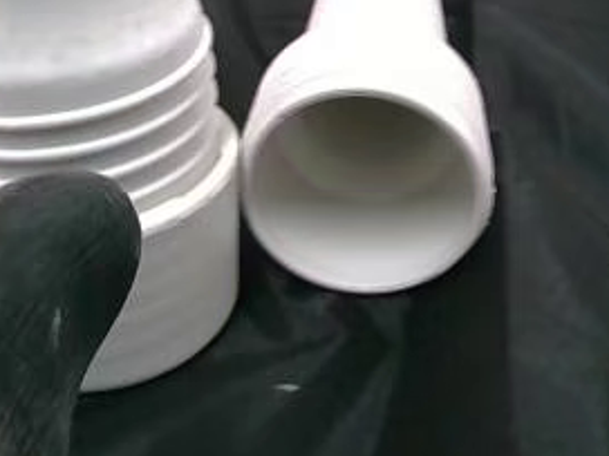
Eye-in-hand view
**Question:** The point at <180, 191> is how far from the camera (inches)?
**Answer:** I'd estimate 6.2 inches.

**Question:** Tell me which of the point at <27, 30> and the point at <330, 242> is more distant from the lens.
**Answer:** My answer is the point at <330, 242>.

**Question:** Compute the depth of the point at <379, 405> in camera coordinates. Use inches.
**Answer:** I'd estimate 6.7 inches.

